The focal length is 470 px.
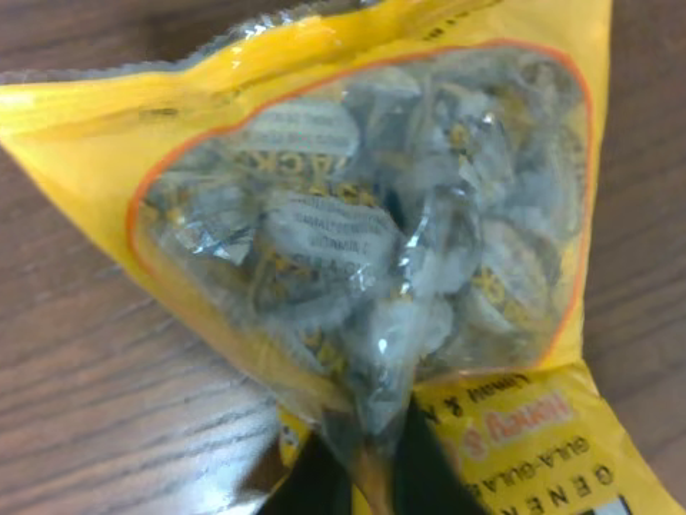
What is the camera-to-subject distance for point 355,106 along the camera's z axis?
97 mm

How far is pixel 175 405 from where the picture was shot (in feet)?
0.406

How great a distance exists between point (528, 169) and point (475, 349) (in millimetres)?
41

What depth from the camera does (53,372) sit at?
4.85 inches

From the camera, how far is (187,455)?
0.124m

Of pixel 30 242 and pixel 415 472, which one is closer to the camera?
pixel 415 472

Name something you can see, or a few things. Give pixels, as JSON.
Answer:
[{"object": "yellow bag", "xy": [340, 215]}]

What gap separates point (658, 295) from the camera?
122mm

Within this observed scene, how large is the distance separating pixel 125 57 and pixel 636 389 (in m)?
0.161

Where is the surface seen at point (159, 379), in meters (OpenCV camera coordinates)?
(-0.048, 0.032, 0.123)

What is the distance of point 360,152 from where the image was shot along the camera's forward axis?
0.097m

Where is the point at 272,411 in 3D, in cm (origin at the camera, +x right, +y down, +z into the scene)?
(-1.9, 4.1, 12.4)

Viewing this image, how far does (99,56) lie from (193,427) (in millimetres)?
98

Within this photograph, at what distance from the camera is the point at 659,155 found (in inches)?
4.72

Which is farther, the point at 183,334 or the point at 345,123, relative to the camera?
the point at 183,334

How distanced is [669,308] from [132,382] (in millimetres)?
146

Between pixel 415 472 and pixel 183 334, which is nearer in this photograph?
pixel 415 472

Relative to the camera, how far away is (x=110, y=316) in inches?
4.82
